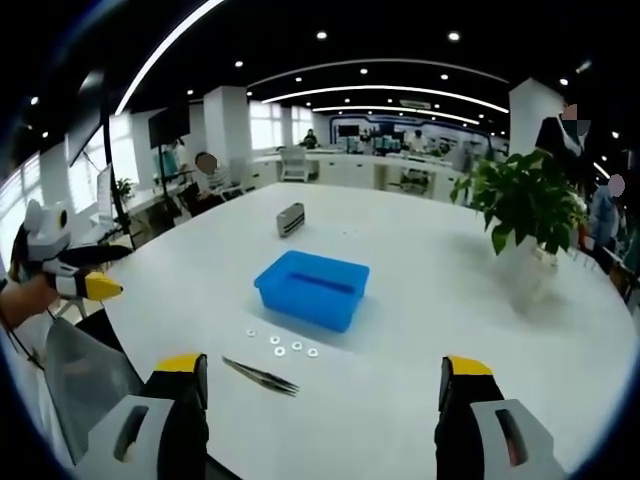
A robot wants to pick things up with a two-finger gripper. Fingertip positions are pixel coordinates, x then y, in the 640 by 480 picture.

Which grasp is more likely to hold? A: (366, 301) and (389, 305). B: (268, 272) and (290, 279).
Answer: B

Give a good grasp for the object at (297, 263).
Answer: [[349, 295], [371, 300]]

